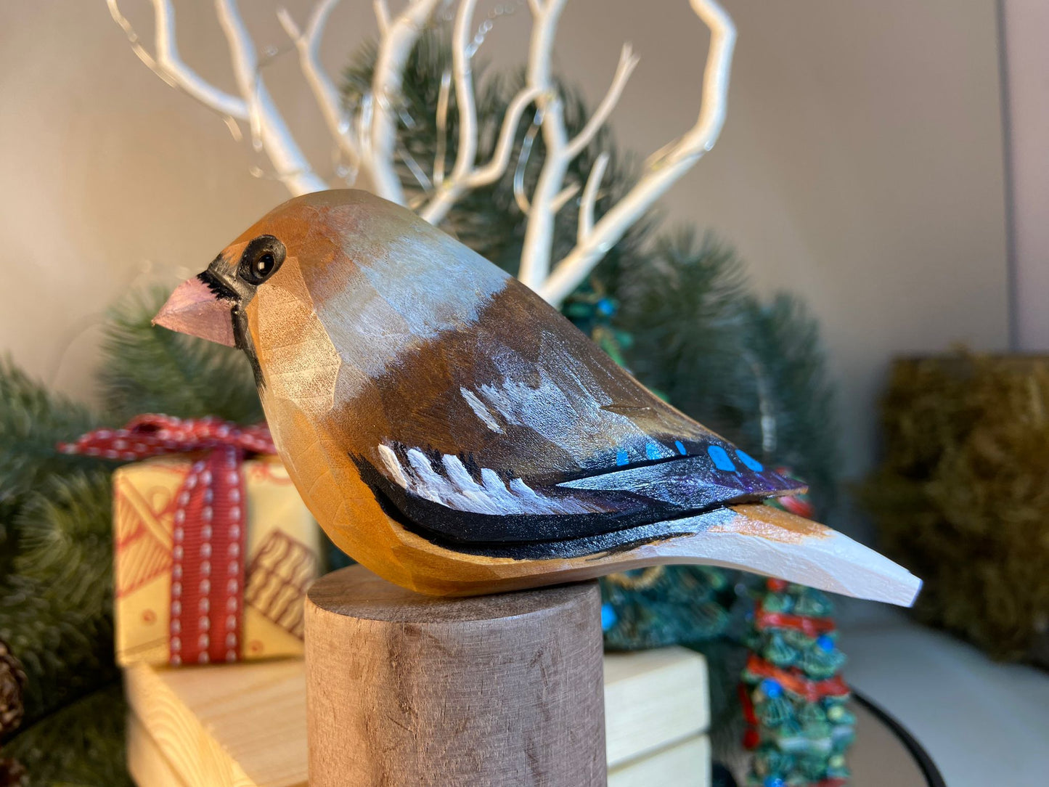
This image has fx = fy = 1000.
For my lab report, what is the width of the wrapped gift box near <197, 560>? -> I'd put it at 4.5 cm.
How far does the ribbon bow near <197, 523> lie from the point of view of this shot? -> 22.1 cm or so.
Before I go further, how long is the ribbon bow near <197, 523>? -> Probably 5.5 cm.
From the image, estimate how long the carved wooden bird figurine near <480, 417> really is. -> About 11.5 cm, I think.
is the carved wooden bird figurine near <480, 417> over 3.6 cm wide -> yes
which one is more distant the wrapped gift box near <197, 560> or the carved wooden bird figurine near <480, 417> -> The farther one is the wrapped gift box.
